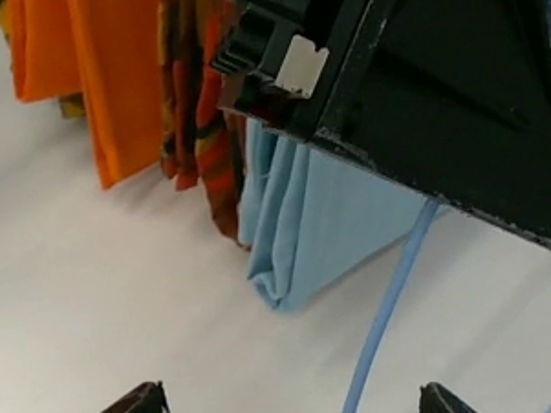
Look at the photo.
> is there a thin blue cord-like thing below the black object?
Yes, a thin blue cord-like thing runs down from under the black object.
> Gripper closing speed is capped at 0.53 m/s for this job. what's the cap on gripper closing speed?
The gripper closing speed is capped at 0.53 m/s.
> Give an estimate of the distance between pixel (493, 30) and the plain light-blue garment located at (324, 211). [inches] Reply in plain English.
The direct distance between pixel (493, 30) and the plain light-blue garment located at (324, 211) works out to 9.6 inches.
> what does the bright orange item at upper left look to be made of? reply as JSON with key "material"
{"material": "fabric"}
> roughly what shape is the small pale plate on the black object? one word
Rectangular
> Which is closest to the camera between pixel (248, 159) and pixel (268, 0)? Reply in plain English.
Of pixel (268, 0) and pixel (248, 159), the one nearer the lens is pixel (268, 0).
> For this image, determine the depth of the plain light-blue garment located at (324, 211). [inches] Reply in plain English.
The plain light-blue garment located at (324, 211) has a depth from the camera of 15.7 inches.
